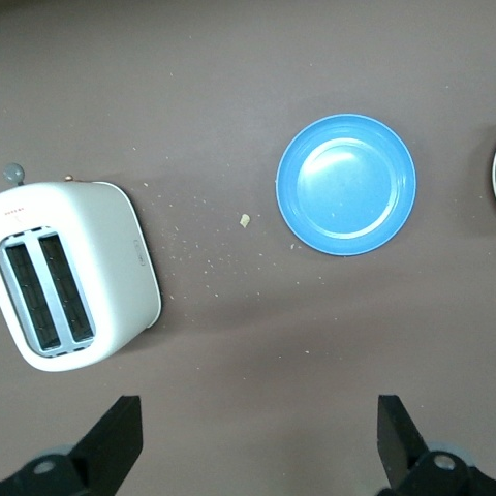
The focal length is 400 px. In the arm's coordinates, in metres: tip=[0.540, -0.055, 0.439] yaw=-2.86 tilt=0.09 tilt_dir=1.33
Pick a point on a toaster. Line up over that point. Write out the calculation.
Toaster: pixel (68, 264)
Spot straight below the gripper: (293, 244)
Offset right in the image ~ -0.261 m
Offset up in the image ~ 0.002 m
Image right, in the arm's axes = (cos(yaw), sin(yaw)) = (cos(-2.86), sin(-2.86)) = (-0.961, -0.278)
Image up, in the arm's axes = (-sin(yaw), cos(yaw)) = (0.278, -0.961)
Move = offset right * image right + offset up * image up = -0.261 * (-0.961, -0.278) + 0.002 * (0.278, -0.961) = (0.251, 0.071) m
Goal = tip + move = (0.540, -0.055) + (0.251, 0.071) = (0.791, 0.016) m
Distance to move = sqrt(0.251**2 + 0.071**2) = 0.261 m
Lined up to begin with (within 0.02 m)? 0.261 >= 0.02, so no
